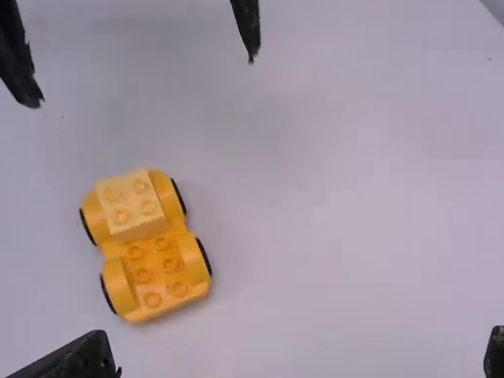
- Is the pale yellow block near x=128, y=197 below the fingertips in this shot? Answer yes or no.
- no
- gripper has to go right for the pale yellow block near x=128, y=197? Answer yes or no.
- no
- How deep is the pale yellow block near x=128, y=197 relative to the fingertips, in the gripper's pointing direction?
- 13.6 centimeters
